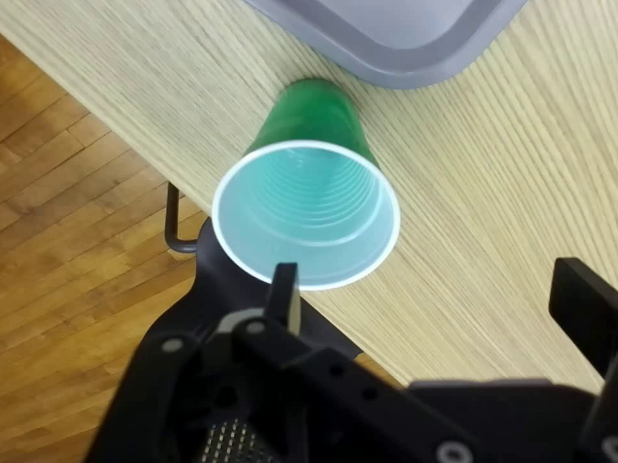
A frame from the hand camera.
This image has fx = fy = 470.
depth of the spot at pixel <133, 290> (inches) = 59.8
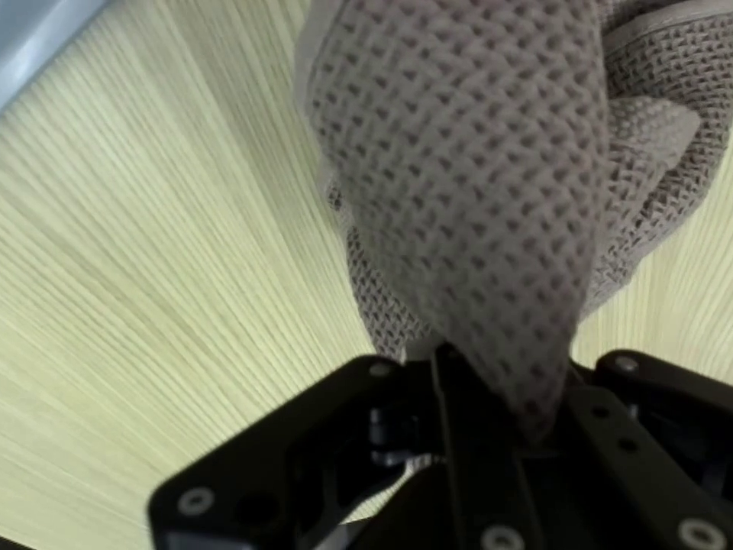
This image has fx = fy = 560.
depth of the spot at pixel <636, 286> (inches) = 13.7
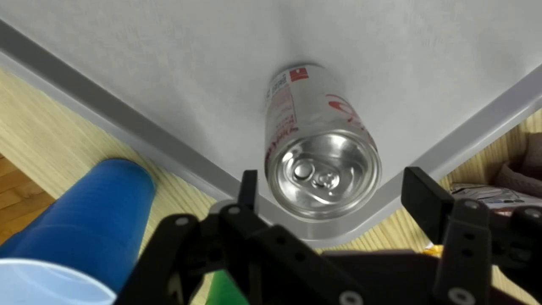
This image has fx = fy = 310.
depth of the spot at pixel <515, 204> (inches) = 8.8
